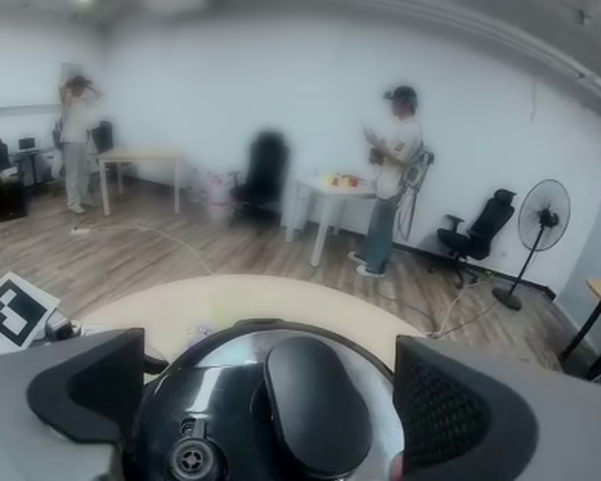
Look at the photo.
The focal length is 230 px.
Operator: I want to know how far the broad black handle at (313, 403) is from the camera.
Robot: About 13 cm
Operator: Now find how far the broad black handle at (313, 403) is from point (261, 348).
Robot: About 10 cm
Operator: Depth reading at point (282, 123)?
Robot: About 288 cm
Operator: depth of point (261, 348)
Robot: About 22 cm
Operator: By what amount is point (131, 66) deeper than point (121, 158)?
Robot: About 66 cm
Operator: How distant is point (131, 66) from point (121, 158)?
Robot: About 249 cm
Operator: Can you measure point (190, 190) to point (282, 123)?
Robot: About 183 cm
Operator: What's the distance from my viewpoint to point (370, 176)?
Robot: About 290 cm
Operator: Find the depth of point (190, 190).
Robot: About 344 cm
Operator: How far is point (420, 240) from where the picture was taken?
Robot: About 304 cm
